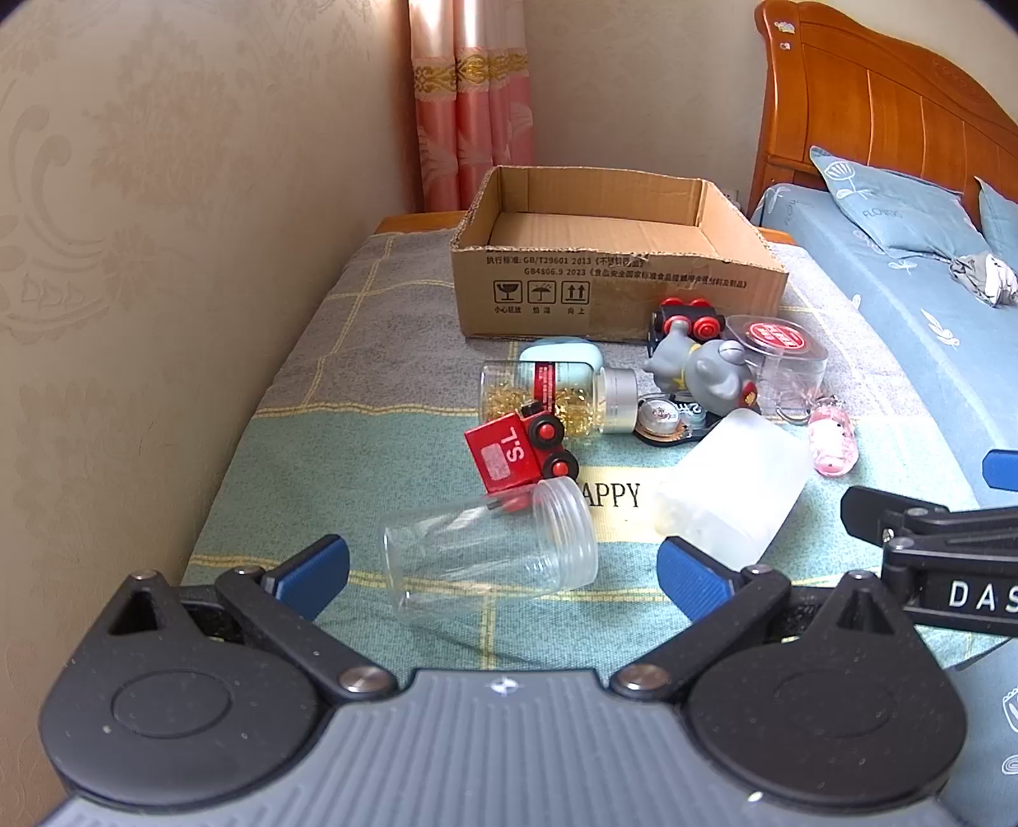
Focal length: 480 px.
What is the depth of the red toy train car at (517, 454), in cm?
24.5
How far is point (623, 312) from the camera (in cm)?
33.4
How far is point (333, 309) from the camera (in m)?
0.412
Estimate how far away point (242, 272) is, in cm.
31.1
